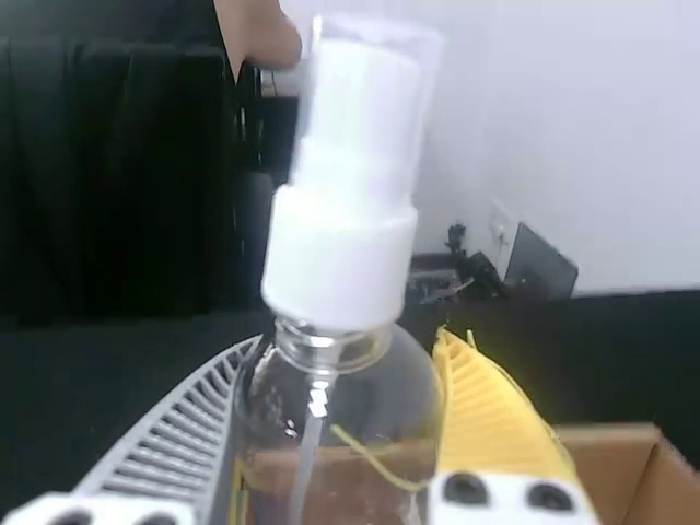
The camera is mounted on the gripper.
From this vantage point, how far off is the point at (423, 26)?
Around 60.6 in
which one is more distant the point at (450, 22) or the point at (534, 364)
The point at (450, 22)
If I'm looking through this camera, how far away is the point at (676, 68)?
Around 32.2 in
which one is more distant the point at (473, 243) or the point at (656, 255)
The point at (473, 243)
